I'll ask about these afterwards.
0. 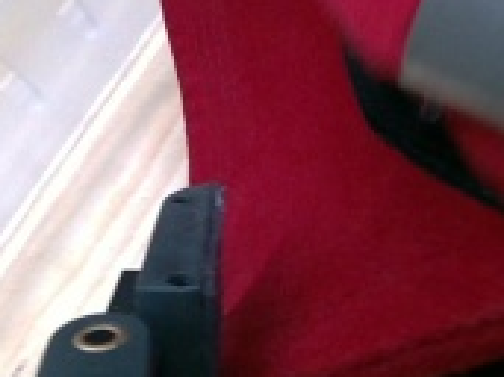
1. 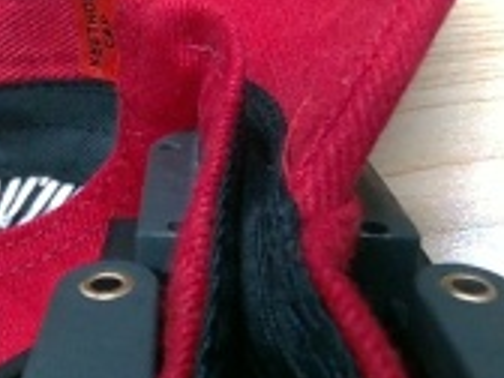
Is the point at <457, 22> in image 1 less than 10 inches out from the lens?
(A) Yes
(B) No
(A) Yes
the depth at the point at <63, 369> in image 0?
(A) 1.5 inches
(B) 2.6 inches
(B) 2.6 inches
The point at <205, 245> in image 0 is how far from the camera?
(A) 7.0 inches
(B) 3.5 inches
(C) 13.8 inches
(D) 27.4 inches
(B) 3.5 inches
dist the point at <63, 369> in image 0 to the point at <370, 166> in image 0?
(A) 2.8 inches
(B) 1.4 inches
(A) 2.8 inches
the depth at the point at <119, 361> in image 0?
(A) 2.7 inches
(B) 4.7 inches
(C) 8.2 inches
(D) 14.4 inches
(A) 2.7 inches
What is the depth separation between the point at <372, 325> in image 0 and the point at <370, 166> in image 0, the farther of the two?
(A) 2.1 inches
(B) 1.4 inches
(B) 1.4 inches
